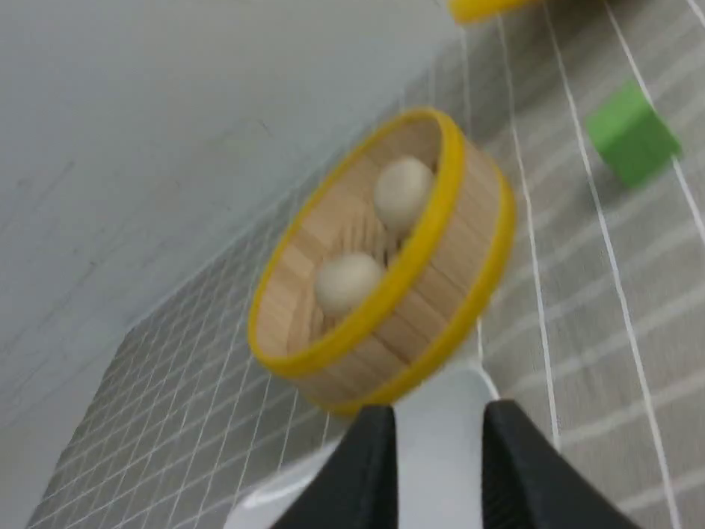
how far away is the point at (6, 173) from the camera in this shot
Answer in a sentence.
That's 78.8 cm.

Is the gap between the camera and the point at (2, 191) smaller than 100 cm? Answer yes or no.
yes

If I'm looking through this camera, how far away is the point at (103, 115)? Tell me briefly.
Looks like 73.7 cm.

What distance separates the point at (305, 164) from the camera? Answer in a sentence.
The point at (305, 164) sits about 75.6 cm away.

Measure how far the point at (6, 173) and the point at (103, 115) are from each other. Tell me briefly.
Around 14.6 cm, point to point.

What's the camera's distance to the point at (163, 193)? Answer in a sentence.
The depth is 79.6 cm.

If I'm looking through this camera, how far away is the point at (336, 98)? Answer in a sentence.
I'd estimate 70.8 cm.

